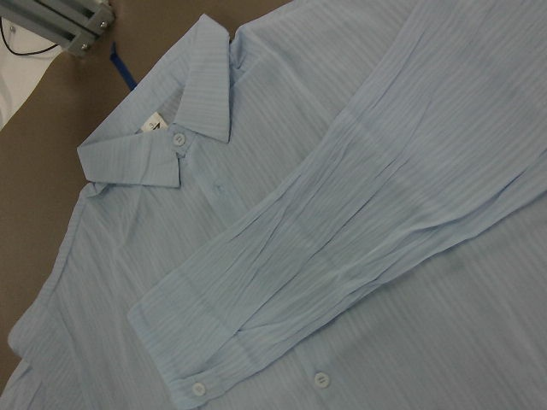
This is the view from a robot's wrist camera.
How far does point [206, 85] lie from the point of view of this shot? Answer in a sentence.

Its depth is about 38 cm.

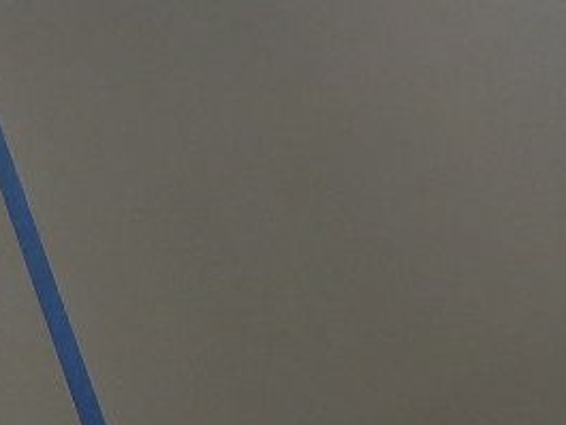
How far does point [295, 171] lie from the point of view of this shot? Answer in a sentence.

Its depth is about 49 cm.

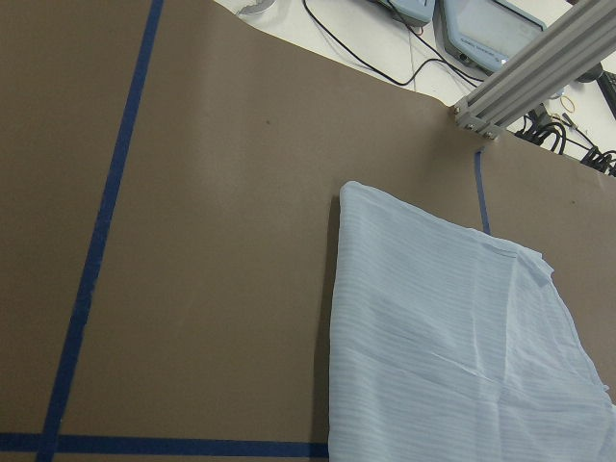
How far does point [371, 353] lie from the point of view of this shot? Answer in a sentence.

Its depth is about 38 cm.

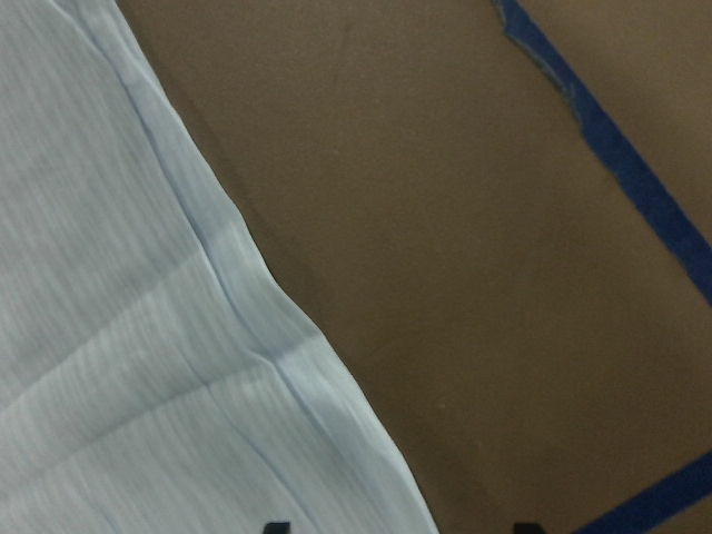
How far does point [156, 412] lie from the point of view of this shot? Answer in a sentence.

Its depth is about 18 cm.

